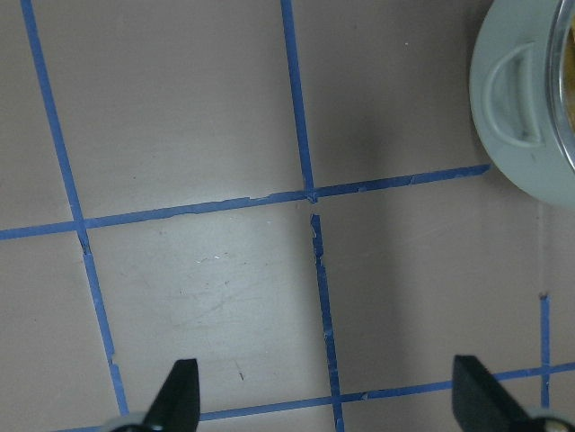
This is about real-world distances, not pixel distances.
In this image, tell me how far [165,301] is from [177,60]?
0.24 meters

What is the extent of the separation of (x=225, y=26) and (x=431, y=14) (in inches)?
7.65

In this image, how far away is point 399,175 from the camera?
1.386ft

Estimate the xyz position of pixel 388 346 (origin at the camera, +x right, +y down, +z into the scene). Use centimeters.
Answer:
(10.9, 14.2, 46.1)

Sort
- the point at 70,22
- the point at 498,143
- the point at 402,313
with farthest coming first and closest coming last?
1. the point at 402,313
2. the point at 70,22
3. the point at 498,143

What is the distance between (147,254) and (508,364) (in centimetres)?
41.6

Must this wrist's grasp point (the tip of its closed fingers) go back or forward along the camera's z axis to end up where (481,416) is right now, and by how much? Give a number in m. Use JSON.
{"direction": "back", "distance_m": 0.037}

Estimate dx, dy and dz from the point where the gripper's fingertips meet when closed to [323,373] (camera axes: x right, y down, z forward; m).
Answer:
(0.025, 0.116, 0.306)

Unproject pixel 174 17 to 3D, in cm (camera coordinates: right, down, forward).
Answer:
(-10.7, -18.6, 38.7)

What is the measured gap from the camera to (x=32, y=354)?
1.489ft

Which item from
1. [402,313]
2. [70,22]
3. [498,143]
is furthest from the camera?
[402,313]

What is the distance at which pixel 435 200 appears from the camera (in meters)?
0.43

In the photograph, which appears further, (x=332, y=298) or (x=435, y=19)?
(x=332, y=298)

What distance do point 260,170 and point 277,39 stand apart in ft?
0.41

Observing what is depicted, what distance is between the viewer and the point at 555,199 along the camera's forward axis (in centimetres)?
35.5

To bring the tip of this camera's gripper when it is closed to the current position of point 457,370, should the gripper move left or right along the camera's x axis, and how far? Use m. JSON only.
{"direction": "right", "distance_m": 0.044}

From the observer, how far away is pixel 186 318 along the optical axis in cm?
44.9

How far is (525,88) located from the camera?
0.956 ft

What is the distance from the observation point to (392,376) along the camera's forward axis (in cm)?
47.0

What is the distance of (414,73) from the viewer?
0.40 m

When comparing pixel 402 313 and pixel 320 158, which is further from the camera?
pixel 402 313

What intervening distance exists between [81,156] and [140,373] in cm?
24.2

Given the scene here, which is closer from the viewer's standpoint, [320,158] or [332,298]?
[320,158]

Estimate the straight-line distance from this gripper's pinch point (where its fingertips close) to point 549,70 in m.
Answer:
0.25

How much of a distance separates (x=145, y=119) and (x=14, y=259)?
203 mm

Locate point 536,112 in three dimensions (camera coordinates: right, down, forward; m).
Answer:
(0.172, -0.073, 0.290)

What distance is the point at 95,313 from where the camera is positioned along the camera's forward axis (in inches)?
17.55
